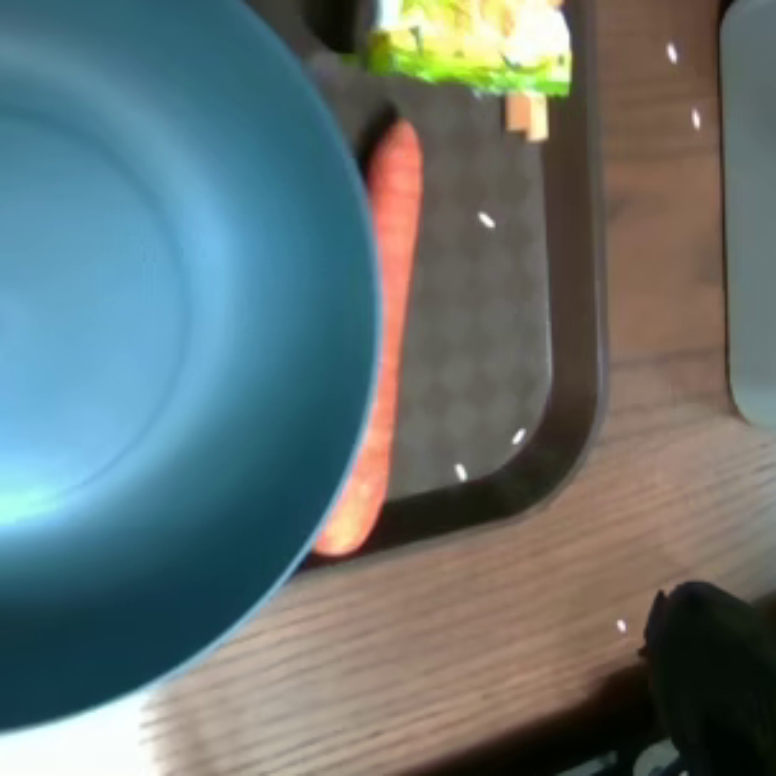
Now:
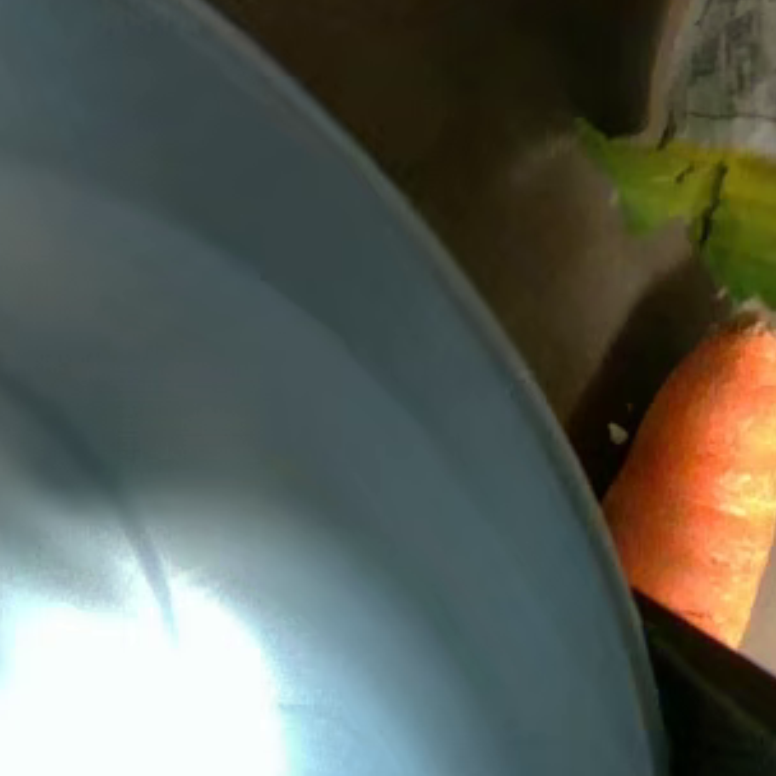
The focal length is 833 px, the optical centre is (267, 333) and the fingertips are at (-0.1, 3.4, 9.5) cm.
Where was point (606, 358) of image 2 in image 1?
[356, 140]
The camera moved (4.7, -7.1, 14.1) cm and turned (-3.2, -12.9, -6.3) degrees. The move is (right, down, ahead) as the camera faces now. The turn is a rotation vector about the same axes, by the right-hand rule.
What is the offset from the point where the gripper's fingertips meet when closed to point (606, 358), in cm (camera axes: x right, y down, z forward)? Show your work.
Same point in image 1: (356, 140)
Lens distortion: small
With the camera's turn undone = (356, 140) rotated by (3.2, 12.9, 6.3) degrees = (582, 101)
Disparity in y = 101 - 358 = -257 px
Pixels from centre = 101 - 333 = -232 px
Depth = (focal length × move down - pixels from centre × move ahead) / disparity = (833 × (-7.1) - (-232) × 14.1) / (-257) = (-5914.3 - (-3271.2)) / (-257) = -2643.1 / (-257) = 10.3 cm
Right of the camera = (x - centre x) × depth / focal length = (606 - 267) × 10.3 / 833 = 4.2 cm
Down from the camera = (y - centre y) × depth / focal length = (358 - 333) × 10.3 / 833 = 0.3 cm
Offset = (right, down, depth) - fingertips = (4.2, 0.3, 10.3) - (-0.1, 3.4, 9.5) = (4.3, -3.1, 0.8) cm
Between the fingers? no
